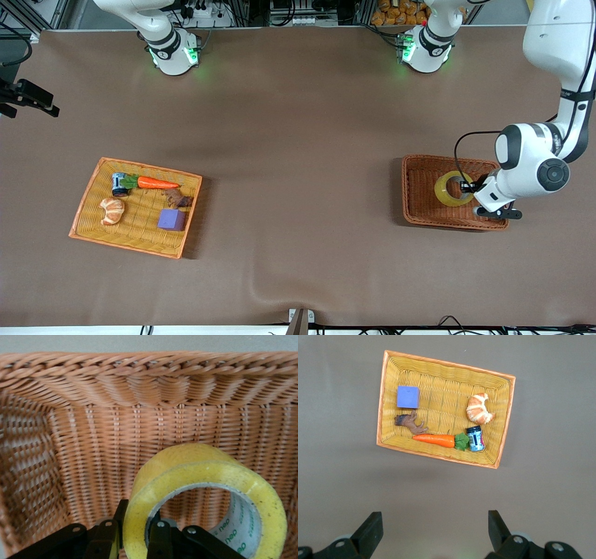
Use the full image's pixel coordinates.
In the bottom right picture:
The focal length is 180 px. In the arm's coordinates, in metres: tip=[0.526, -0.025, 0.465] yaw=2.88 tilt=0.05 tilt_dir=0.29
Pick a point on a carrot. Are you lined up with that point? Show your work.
Carrot: at (434, 439)
Going straight down, the gripper lands at: (449, 446)
Offset right in the image: about -0.051 m
Offset up in the image: about 0.024 m
Image right, in the arm's axes = (cos(yaw), sin(yaw)) = (cos(2.88), sin(2.88)) = (-0.966, 0.259)
Image up, in the arm's axes = (-sin(yaw), cos(yaw)) = (-0.259, -0.966)
Move = offset right * image right + offset up * image up = -0.051 * (-0.966, 0.259) + 0.024 * (-0.259, -0.966) = (0.043, -0.036) m
Goal = tip + move = (0.526, -0.025) + (0.043, -0.036) = (0.569, -0.061) m
Length of the move = sqrt(0.043^2 + (-0.036)^2) = 0.056 m
Lined up (within 0.02 m)? 0.056 >= 0.02, so no
